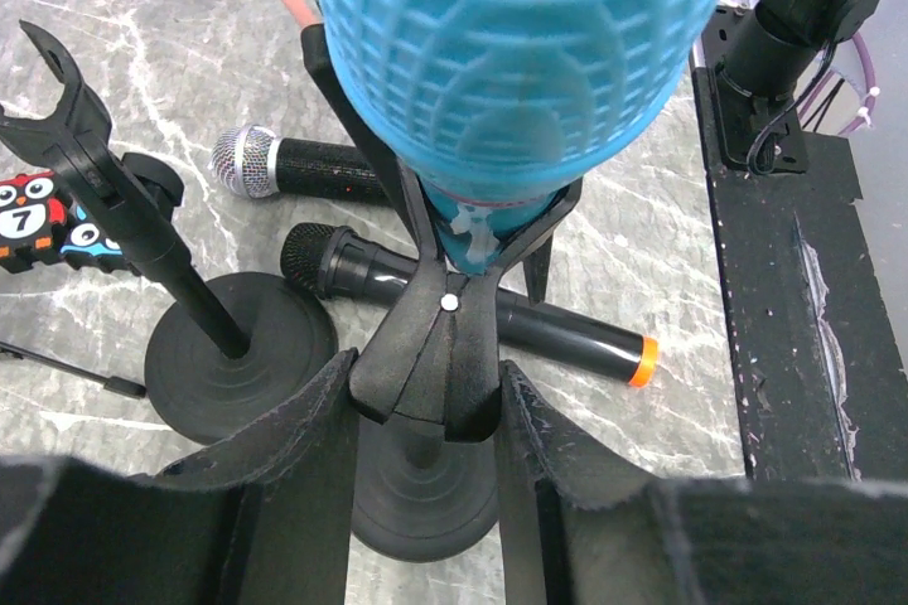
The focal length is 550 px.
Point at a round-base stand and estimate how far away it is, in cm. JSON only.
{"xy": [211, 391], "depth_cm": 31.9}
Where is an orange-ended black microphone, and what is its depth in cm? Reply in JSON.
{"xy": [333, 264], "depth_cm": 33.0}
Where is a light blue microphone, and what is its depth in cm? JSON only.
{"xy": [522, 68], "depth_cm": 6.6}
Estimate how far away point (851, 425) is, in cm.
34.7
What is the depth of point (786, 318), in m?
0.384
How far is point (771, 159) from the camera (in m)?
0.431
